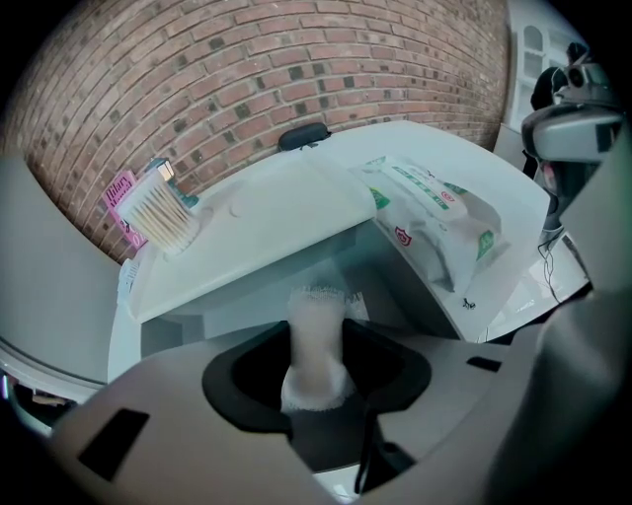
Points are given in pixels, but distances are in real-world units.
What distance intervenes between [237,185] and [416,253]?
0.683ft

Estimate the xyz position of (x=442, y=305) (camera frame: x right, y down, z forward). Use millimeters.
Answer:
(67, 29, 62)

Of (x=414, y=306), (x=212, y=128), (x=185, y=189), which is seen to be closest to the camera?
(x=414, y=306)

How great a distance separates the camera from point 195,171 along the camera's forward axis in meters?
0.375

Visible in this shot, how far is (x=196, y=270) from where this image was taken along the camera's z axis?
9.7cm

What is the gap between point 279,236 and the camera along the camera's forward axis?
3.76 inches

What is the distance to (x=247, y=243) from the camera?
3.93 inches

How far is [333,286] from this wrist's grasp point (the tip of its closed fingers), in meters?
0.034

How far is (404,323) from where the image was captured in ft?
0.339

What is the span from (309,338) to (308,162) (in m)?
0.170

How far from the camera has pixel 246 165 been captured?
440mm

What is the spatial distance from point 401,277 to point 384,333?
4.6cm

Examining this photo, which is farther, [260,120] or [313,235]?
[260,120]

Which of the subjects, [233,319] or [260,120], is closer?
[233,319]

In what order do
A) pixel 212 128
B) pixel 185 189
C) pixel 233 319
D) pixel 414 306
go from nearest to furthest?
pixel 414 306
pixel 233 319
pixel 212 128
pixel 185 189

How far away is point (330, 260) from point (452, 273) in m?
0.111

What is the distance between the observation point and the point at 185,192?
40.3 centimetres

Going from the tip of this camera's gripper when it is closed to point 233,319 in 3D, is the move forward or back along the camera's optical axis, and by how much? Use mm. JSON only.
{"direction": "forward", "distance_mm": 30}

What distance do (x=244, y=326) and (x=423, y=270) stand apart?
182 mm

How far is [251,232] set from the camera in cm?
10.5

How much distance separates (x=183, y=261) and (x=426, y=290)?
0.602 feet

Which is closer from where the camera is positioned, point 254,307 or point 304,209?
point 304,209

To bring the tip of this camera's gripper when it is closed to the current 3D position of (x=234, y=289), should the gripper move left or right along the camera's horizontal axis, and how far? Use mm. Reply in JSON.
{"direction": "left", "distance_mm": 87}

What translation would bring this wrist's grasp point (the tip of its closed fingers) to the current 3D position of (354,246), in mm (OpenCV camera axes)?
(33, -58, 44)

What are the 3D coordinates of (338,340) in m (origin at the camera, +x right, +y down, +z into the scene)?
(0.015, 0.059, 0.087)

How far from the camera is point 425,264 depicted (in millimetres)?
114

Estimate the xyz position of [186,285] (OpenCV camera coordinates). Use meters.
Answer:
(-0.098, 0.027, 0.091)
